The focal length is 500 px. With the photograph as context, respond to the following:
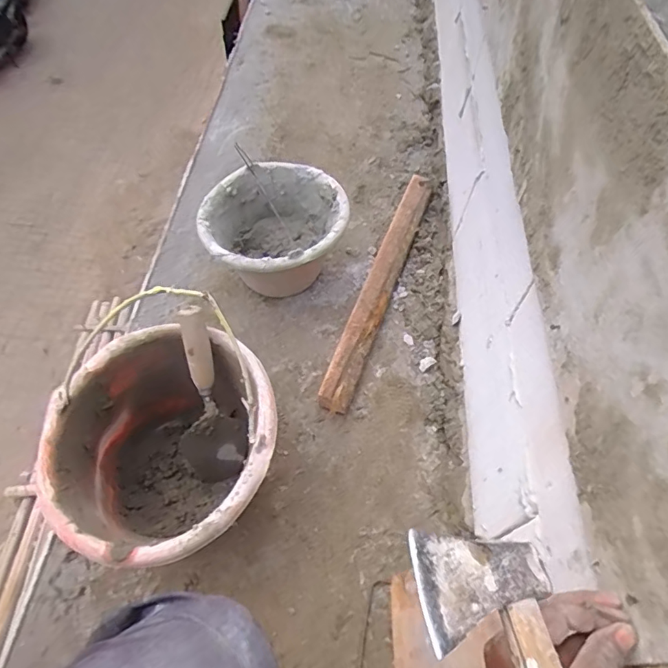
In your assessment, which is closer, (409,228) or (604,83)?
(604,83)

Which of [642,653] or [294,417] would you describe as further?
[294,417]

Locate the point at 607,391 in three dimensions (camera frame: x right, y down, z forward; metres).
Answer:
(0.220, 0.047, 0.400)

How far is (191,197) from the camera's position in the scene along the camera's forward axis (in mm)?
1167

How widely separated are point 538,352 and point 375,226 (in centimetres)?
59.8

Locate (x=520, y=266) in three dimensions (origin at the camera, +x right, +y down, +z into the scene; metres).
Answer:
(0.245, -0.089, 0.655)

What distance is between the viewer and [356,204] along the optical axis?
1.14 meters

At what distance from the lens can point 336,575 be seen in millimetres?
702

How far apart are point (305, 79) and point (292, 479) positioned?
1112 mm

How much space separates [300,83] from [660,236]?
124.2 centimetres

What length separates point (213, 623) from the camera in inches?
13.20

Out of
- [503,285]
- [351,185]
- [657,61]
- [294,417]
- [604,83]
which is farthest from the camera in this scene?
[351,185]

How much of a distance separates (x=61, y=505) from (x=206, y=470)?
0.19m

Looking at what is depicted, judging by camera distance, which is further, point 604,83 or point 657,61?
point 604,83

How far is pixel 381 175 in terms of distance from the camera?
1182mm

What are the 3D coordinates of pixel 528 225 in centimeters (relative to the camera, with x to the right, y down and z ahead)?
(23.2, -12.9, 59.3)

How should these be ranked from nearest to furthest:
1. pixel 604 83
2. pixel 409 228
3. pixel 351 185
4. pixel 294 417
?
pixel 604 83
pixel 294 417
pixel 409 228
pixel 351 185

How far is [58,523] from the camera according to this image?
2.192 feet

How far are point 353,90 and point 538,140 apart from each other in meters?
0.91

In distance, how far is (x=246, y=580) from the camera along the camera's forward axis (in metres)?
0.69

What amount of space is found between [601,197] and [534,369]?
211 mm

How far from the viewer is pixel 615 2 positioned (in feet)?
1.47

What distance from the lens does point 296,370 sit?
0.89m
